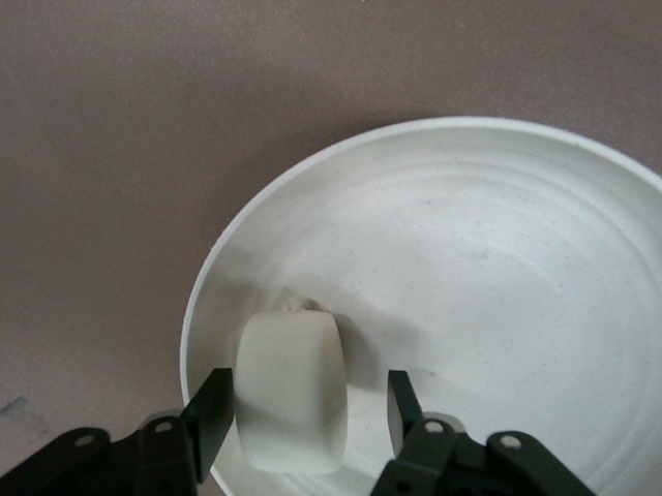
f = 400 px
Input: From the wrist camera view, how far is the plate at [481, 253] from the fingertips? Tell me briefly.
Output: approx 91 mm
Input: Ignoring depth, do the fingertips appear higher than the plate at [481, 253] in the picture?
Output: no
